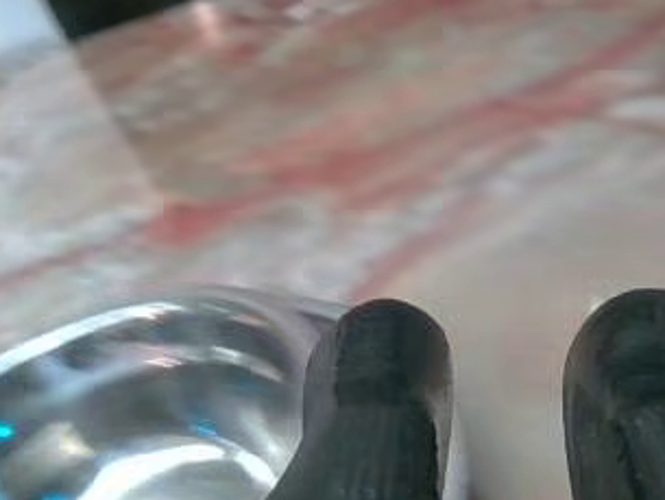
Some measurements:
how far away is point <432, 256> from the camera in this shot
1) 8 cm
2) 15 cm
3) 55 cm
4) 29 cm
4
How much farther away does point <138, 236> sit than point <552, 282>?
1) 10 cm
2) 4 cm
3) 15 cm
4) 6 cm
3
Looking at this photo, what's the depth of point <77, 459>?
1) 22 cm
2) 14 cm
3) 35 cm
1
Estimate depth: point <618, 378>.
1) 8 cm
2) 4 cm
3) 2 cm
4) 15 cm
1
If I'm looking through this camera, how far away is point <190, 367>?
1) 8 cm
2) 35 cm
3) 13 cm
4) 21 cm
4
quick q: point <528, 411> under 36 cm from the cam?
1) No
2) Yes
2
